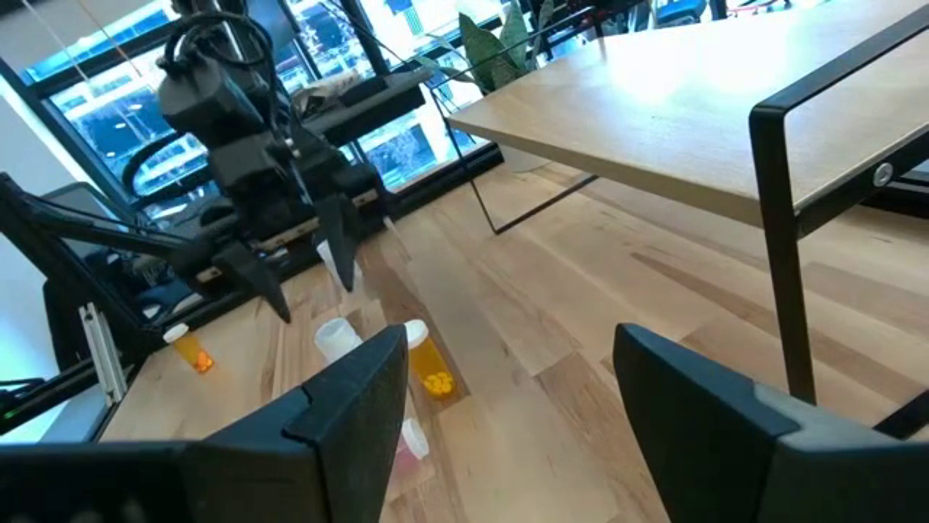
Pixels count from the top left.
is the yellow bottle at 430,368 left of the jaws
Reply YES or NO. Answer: YES.
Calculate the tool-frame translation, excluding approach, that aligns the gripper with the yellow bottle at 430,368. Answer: Left by 4.3 cm and down by 13.8 cm.
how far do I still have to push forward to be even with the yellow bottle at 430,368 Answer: Approximately 20.0 cm.
